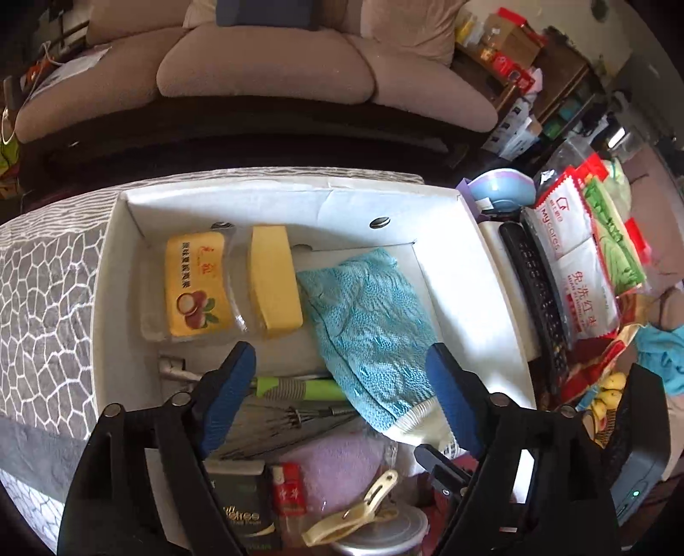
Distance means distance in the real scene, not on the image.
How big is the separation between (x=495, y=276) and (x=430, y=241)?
9.8 centimetres

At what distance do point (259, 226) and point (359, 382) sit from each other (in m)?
0.147

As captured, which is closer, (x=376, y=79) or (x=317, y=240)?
(x=317, y=240)

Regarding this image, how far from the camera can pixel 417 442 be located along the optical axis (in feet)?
0.552

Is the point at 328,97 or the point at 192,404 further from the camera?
the point at 328,97

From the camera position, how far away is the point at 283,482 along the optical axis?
13.6 centimetres

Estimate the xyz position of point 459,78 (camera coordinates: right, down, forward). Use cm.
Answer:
(53.9, -89.2, 85.6)

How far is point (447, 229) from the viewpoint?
26.4 cm

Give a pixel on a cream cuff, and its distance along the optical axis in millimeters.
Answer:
(420, 423), 175 millimeters

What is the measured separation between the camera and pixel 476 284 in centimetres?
23.4

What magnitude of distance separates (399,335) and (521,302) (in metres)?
0.133

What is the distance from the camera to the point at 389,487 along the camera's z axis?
13.9 centimetres

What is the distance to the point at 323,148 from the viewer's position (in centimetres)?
90.2

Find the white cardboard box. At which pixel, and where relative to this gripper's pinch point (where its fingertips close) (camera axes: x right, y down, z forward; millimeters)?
[444, 205], offset (107, -107, 118)

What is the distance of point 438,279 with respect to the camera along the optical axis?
0.938 ft

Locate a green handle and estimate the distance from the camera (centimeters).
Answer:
[313,389], 19.8 centimeters

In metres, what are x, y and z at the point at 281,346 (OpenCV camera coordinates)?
(-0.052, 0.063, 0.227)

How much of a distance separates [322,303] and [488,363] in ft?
0.568

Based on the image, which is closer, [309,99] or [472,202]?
[472,202]

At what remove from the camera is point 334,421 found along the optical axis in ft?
0.647
